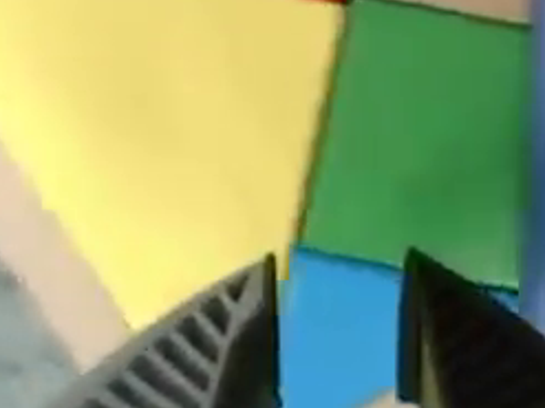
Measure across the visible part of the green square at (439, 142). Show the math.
Actual size ≈ 2.6 cm
Endpoints: (327, 121), (528, 159)
Size in pixels = √((528 - 327)² + (159 - 121)²) = 205 px
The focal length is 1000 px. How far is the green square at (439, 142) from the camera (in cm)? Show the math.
Depth = focal length · actual size / size in pixels = 1000 · 2.6 / 205 = 12.7 cm
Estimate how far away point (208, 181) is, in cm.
12.8
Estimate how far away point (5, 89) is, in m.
0.125
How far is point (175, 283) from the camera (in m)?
0.133
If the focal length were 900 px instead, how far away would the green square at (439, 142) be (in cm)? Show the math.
Depth = focal length · actual size / size in pixels = 900 · 2.6 / 205 = 11.4 cm
